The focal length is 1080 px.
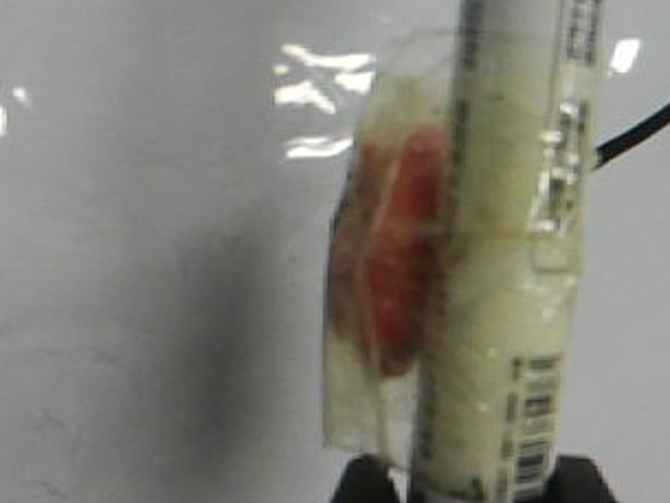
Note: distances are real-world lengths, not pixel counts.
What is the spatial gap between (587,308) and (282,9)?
0.08m

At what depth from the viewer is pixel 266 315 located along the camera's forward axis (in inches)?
7.42

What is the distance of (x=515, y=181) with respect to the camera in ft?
0.31

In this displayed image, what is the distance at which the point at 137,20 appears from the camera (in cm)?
17.2

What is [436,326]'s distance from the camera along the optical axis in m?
0.10

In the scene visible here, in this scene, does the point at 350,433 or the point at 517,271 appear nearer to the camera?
the point at 517,271

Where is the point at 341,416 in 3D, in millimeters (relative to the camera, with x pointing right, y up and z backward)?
(1, -18, -118)

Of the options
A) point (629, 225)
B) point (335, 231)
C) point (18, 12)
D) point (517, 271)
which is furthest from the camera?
point (629, 225)

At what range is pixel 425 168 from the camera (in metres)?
0.10

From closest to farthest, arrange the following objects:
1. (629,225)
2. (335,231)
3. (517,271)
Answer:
(517,271), (335,231), (629,225)

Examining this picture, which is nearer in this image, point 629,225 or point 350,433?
point 350,433

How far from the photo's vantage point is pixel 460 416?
10.1cm

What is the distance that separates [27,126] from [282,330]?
53 millimetres

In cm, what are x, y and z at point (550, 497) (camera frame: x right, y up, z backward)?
(2.0, -2.3, -10.1)

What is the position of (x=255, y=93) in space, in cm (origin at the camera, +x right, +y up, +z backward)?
(-1.3, 2.6, -18.0)

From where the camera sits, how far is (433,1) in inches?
7.37

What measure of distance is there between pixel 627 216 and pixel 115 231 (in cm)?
9.6

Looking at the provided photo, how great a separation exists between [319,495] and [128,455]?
35 millimetres

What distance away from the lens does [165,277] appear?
18.2 centimetres

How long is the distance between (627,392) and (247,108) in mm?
96

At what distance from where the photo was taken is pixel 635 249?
21.0 centimetres

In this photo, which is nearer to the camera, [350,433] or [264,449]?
[350,433]
